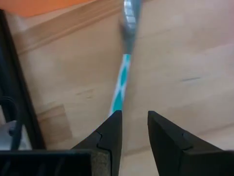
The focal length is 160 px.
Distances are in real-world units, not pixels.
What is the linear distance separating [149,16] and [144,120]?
10.6 cm

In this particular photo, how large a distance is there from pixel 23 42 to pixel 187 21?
6.97 inches

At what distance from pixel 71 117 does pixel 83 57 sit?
6.6cm

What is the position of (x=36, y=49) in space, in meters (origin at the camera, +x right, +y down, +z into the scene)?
(-0.089, -0.042, 0.177)

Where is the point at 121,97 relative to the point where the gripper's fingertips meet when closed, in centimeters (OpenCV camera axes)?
(-0.8, -1.0, 5.0)

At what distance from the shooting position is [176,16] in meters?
0.16

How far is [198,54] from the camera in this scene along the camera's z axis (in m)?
0.15

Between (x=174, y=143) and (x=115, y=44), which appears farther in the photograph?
(x=115, y=44)

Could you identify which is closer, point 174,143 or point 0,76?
point 174,143

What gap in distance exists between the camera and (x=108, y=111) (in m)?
0.17

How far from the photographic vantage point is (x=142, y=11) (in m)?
0.16

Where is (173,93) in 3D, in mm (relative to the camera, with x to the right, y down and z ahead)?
(56, 5, 157)

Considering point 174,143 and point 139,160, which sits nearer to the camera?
point 174,143

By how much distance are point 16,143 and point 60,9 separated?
142 mm

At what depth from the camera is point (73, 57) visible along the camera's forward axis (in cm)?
17.1

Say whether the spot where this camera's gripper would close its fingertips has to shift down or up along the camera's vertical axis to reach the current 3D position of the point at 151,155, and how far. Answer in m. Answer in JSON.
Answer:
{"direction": "down", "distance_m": 0.049}

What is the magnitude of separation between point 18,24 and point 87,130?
14.2 centimetres

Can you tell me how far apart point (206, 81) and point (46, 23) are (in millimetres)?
178

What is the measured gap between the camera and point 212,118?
0.15 metres

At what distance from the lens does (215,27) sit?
0.15 metres

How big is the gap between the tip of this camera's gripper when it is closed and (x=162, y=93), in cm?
6.1

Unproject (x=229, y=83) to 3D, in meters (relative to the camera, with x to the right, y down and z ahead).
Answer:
(0.109, -0.004, 0.149)

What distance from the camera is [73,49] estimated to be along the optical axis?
17.1 centimetres

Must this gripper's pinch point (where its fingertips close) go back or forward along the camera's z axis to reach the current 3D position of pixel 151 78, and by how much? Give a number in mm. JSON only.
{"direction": "forward", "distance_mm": 51}

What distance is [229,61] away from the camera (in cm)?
14.9
